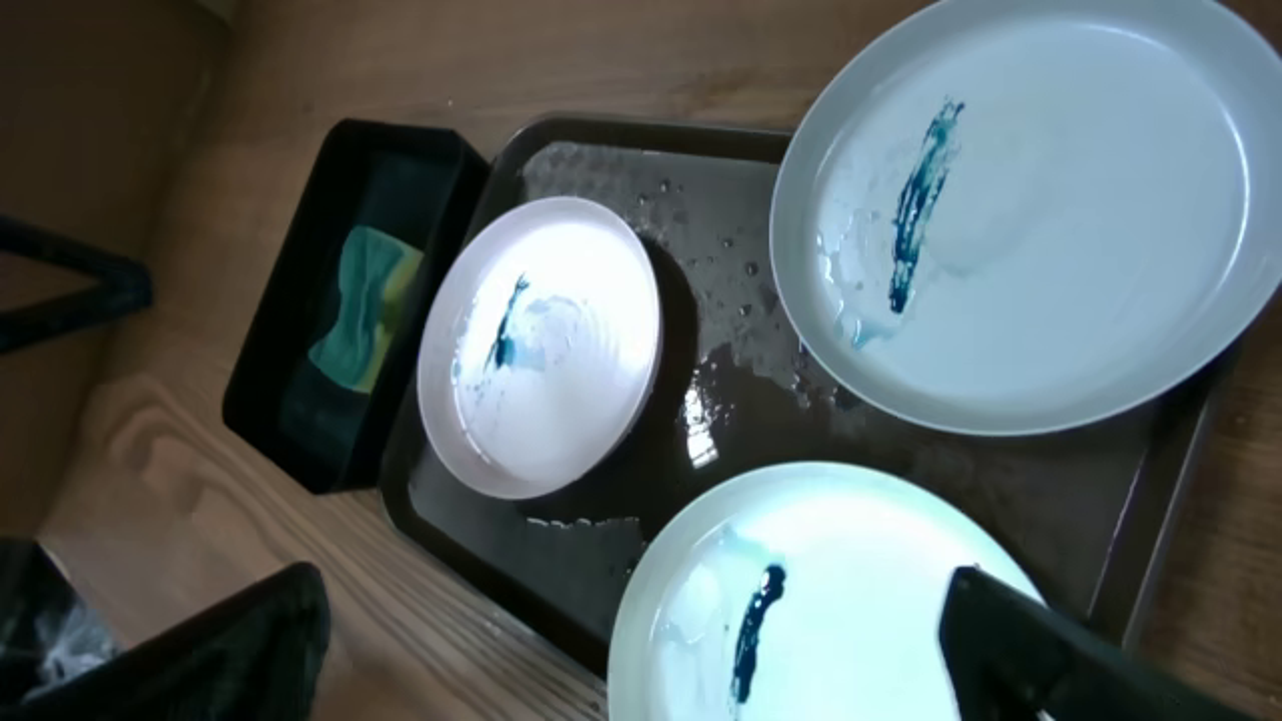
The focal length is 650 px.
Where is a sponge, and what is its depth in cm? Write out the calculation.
Location: (381, 261)
Endpoints: (335, 382), (388, 235)
Size in pixels = sqrt((388 - 335)^2 + (382 - 235)^2) = 156 px
True size ≈ 11.2 cm
Distance from the camera = focal length * true size / size in pixels = 650 * 11.2 / 156 = 46.7 cm
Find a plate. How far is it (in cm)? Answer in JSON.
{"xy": [776, 627], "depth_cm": 28.5}
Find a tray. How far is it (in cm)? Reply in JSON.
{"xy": [1070, 493], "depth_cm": 24.9}
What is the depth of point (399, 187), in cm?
52.6
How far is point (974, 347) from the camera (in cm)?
27.4
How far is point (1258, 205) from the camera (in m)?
0.221
